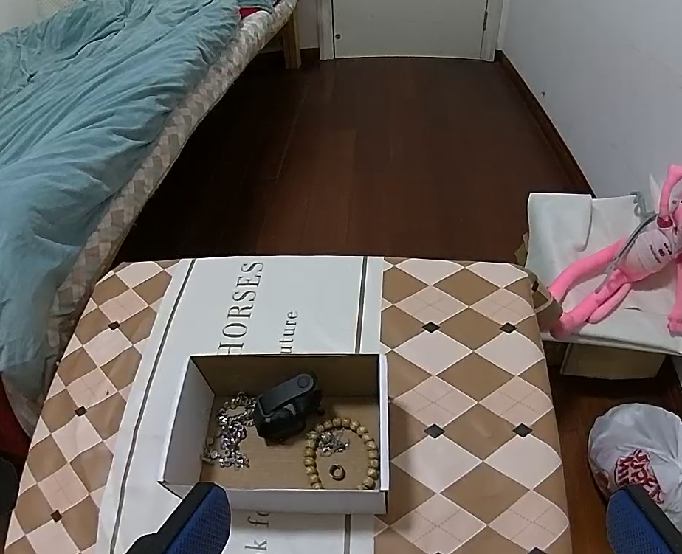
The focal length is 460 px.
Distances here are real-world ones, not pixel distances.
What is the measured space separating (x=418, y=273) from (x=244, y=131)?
4.805 ft

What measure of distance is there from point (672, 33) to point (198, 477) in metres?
1.18

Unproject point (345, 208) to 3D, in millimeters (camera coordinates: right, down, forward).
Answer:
(11, -205, 1354)

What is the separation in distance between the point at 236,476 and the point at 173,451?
71mm

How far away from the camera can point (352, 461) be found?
377 mm

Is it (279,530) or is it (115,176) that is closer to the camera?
(279,530)

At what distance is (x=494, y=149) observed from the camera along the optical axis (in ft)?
5.11

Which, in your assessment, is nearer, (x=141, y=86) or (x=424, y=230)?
(x=141, y=86)

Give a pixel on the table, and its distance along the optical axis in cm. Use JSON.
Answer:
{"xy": [473, 446], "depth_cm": 37.5}

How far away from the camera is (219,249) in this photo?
4.189ft

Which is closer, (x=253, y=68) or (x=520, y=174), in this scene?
(x=520, y=174)

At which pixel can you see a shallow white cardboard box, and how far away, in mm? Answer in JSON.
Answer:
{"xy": [178, 417], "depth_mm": 353}

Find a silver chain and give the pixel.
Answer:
(229, 431)

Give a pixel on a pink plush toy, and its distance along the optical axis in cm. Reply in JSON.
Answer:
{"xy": [635, 262], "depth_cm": 76.7}

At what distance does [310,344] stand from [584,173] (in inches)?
48.07

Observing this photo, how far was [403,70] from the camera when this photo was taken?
2.14 meters

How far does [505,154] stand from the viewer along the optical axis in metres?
1.53

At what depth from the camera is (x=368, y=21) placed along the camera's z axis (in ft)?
7.03

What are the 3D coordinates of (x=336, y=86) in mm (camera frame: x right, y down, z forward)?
(-47, -899, 2021)

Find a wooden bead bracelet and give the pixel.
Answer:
[344,450]

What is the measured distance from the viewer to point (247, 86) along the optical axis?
2.13 meters

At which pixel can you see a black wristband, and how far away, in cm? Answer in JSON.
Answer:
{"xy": [288, 409], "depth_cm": 38.6}

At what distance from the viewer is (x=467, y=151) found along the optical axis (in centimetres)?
154.8
